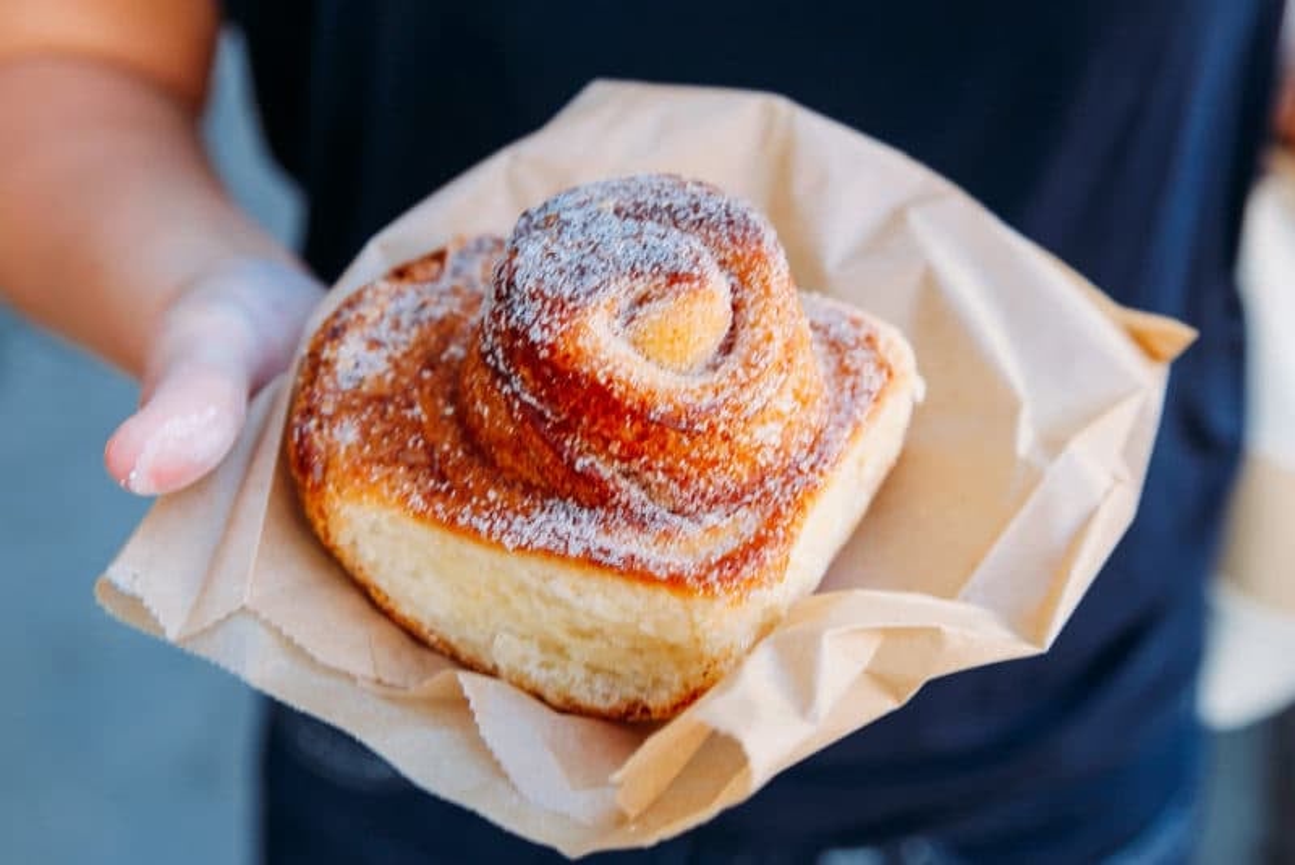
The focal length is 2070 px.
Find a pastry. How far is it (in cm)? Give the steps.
Position in the image: (598, 443)
Opposite edges: (301, 486), (913, 394)
Apparent size = sqrt((913 - 301)**2 + (486 - 394)**2) = 619 px
Real size ~ 11.5 cm
Depth = focal length * real size / apparent size = 2070 * 11.5 / 619 = 38.5 cm
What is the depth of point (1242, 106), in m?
0.470
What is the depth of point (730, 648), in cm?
37.2
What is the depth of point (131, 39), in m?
0.509
